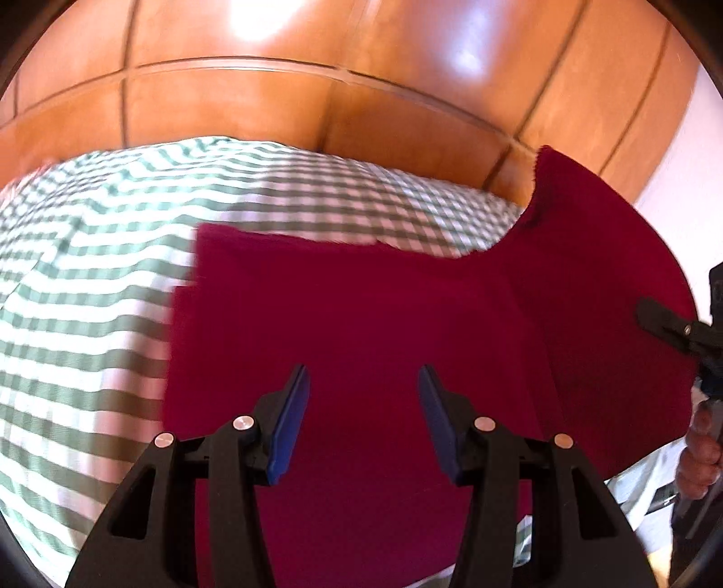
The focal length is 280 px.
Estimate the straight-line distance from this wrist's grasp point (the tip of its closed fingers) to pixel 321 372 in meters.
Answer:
0.042

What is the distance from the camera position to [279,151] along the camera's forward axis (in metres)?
0.373

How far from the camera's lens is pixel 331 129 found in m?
0.419

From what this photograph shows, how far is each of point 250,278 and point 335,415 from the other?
4.45 inches

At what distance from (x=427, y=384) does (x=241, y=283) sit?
14.6cm

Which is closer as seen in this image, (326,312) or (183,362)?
(183,362)

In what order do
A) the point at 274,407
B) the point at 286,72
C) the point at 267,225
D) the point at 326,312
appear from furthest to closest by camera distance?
the point at 286,72 > the point at 267,225 > the point at 326,312 > the point at 274,407

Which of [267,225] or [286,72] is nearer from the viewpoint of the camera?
[267,225]

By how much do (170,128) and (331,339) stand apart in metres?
0.484

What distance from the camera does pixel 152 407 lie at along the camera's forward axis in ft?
0.413

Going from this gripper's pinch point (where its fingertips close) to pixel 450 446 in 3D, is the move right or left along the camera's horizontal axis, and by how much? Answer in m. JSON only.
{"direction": "right", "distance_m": 0.028}

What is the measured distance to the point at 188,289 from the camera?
17.6cm

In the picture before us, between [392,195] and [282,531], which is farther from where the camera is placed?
[392,195]

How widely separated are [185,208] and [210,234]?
0.068m

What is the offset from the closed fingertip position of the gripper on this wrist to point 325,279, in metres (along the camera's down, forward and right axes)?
(-0.052, 0.075, -0.026)

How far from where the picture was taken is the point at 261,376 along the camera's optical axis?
0.505 ft

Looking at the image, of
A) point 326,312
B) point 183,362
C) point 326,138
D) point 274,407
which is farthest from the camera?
point 326,138

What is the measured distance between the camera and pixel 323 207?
0.290m

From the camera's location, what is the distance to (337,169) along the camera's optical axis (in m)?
0.359

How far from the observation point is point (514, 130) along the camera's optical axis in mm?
447

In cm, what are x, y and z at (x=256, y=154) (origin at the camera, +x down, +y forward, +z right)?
(-21.4, 33.9, -15.0)

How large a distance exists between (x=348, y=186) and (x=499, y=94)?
0.391m

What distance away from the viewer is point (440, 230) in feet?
1.103

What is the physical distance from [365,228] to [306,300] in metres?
0.129

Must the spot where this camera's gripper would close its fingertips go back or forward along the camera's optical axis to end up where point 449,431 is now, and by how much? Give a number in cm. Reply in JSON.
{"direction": "back", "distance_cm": 5.2}

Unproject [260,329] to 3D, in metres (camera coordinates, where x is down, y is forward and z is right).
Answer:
(0.017, 0.172, -0.065)

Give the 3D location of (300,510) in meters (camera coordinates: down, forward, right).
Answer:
(0.109, 0.113, -0.032)
